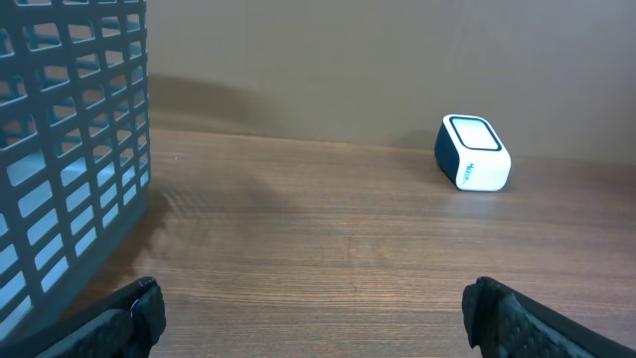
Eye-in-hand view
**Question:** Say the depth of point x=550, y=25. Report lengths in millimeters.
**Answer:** 542 mm

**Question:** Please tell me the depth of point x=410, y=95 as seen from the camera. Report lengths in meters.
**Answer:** 0.597 m

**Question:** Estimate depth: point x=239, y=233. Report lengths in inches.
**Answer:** 14.7 in

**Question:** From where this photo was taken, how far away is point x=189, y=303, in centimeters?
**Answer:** 28.5 cm

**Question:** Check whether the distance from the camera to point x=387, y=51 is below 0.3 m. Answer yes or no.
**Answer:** no

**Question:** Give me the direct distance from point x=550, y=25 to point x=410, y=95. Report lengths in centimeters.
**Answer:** 25.3 cm

